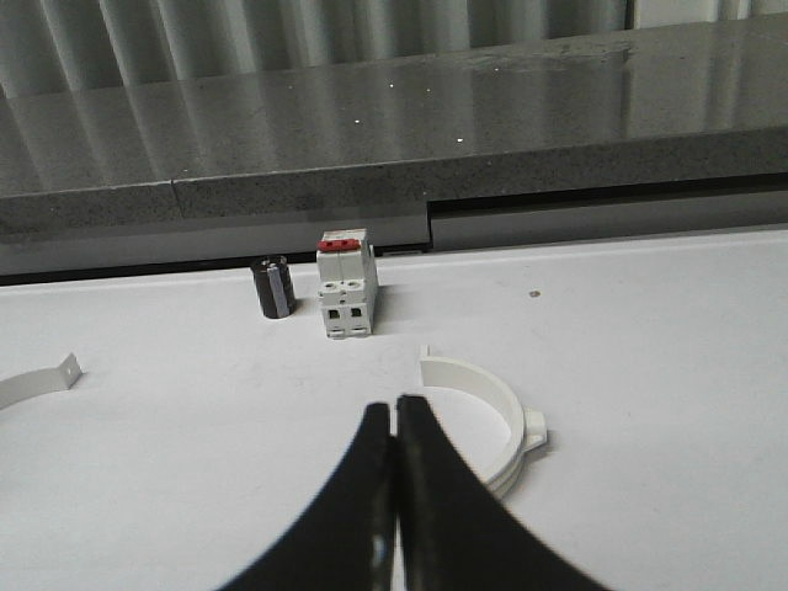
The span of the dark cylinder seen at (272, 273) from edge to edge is 2.9 cm.
